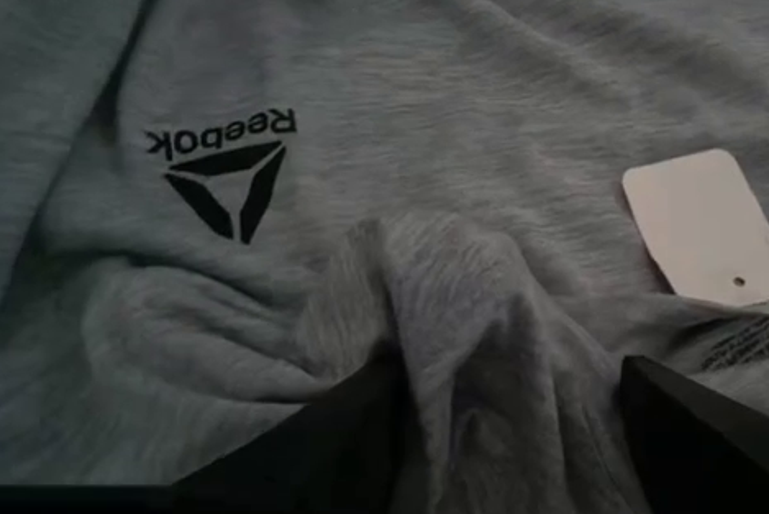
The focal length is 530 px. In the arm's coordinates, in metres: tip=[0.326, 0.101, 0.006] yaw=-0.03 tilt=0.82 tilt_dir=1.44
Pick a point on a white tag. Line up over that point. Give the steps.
White tag: pixel (715, 227)
Where the gripper would land: (507, 382)
Error right in the picture: about 0.070 m
Error up in the picture: about 0.055 m
Picture right, in the arm's axes = (cos(yaw), sin(yaw)) = (cos(-0.03), sin(-0.03)) = (1.000, -0.030)
Picture up, in the arm's axes = (-sin(yaw), cos(yaw)) = (0.030, 1.000)
Move = error right * picture right + error up * picture up = 0.070 * (1.000, -0.030) + 0.055 * (0.030, 1.000) = (0.072, 0.053) m
Goal = tip + move = (0.326, 0.101) + (0.072, 0.053) = (0.398, 0.154) m
Distance to move = sqrt(0.072^2 + 0.053^2) = 0.089 m
Lined up already (within 0.02 m)? 0.089 >= 0.02, so no
